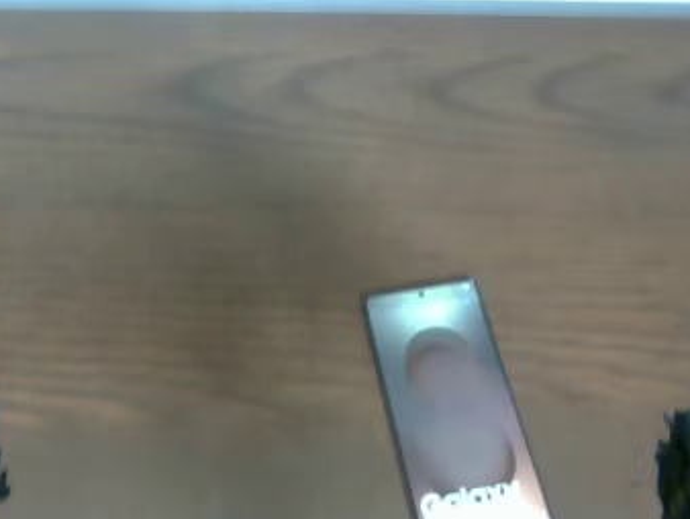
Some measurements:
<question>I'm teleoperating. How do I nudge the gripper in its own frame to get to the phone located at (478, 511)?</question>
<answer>right by 9.4 centimetres, then down by 23.5 centimetres, then forward by 18.7 centimetres</answer>
